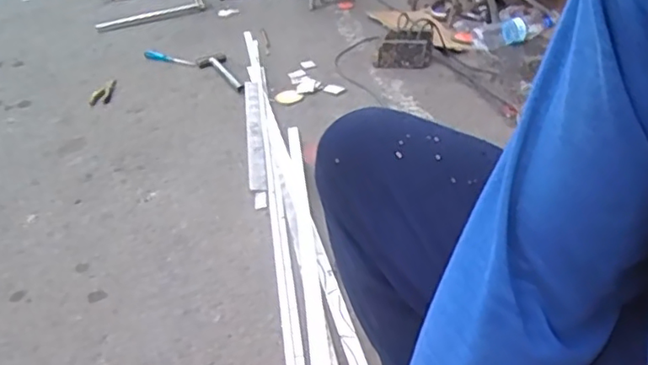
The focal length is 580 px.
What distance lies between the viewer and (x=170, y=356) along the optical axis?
34.56 inches

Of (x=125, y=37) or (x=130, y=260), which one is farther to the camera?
(x=125, y=37)

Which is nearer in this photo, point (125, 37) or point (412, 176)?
point (412, 176)

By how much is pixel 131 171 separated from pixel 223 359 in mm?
620

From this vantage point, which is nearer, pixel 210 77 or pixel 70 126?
pixel 70 126

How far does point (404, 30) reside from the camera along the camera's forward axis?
169.1cm

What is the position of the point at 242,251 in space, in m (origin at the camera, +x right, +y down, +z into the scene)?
(-0.155, 0.131, 1.078)

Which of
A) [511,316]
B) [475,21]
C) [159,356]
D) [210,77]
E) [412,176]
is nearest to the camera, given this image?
[511,316]

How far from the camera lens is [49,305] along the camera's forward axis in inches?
38.84

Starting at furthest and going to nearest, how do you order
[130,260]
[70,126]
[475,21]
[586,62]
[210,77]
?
1. [475,21]
2. [210,77]
3. [70,126]
4. [130,260]
5. [586,62]

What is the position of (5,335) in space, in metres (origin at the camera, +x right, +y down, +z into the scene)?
(-0.535, 0.256, 0.933)

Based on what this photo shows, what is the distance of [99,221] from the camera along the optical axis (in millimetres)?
1164

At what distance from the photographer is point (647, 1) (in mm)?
243

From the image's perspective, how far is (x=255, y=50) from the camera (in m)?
1.839

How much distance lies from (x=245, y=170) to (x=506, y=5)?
109.6 cm

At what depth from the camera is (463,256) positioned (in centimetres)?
36.0

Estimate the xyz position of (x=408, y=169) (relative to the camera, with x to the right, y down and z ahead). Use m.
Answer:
(0.070, -0.011, 0.487)

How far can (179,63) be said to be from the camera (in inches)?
71.99

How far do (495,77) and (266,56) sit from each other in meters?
0.687

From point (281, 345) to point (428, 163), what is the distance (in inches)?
19.75

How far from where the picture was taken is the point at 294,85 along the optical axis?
166.0cm

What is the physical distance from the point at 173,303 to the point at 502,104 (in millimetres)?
1010

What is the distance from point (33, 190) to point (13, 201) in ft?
0.164
